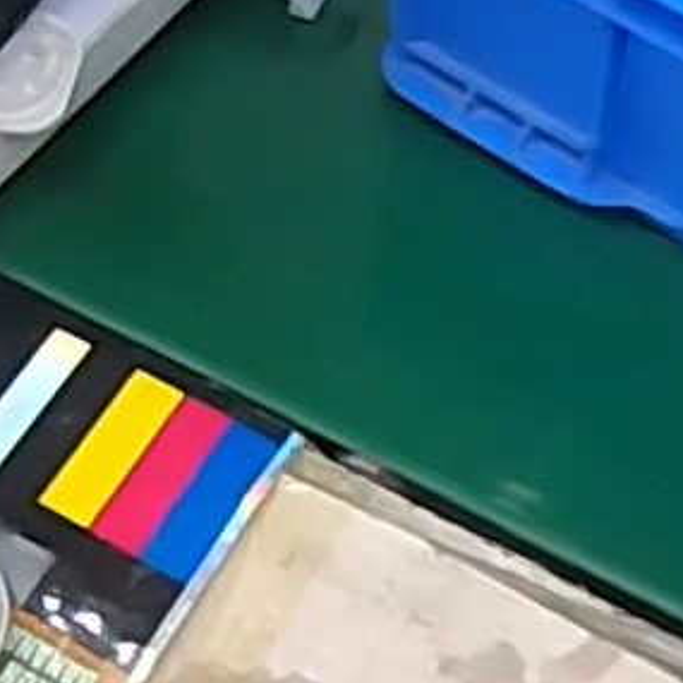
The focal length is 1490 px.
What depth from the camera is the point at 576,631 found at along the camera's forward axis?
412 millimetres

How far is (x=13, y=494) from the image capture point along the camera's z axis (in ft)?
1.42

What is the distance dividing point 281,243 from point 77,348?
0.19 metres

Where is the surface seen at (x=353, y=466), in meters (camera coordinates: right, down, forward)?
(0.003, 0.037, 0.455)

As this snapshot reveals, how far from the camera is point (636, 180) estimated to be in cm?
50.2

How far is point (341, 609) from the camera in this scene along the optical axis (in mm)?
415

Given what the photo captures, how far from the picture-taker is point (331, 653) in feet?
1.34

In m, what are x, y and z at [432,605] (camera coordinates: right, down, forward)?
(0.024, 0.070, 0.416)

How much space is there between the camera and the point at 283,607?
0.42 meters

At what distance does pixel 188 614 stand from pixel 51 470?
6.1 centimetres

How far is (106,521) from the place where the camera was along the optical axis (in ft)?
1.41

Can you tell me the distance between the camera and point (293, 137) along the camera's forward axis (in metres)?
0.63

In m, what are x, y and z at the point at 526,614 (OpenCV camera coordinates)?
(0.049, 0.072, 0.415)

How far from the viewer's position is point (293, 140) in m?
0.63

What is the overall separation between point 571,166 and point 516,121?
0.090 ft
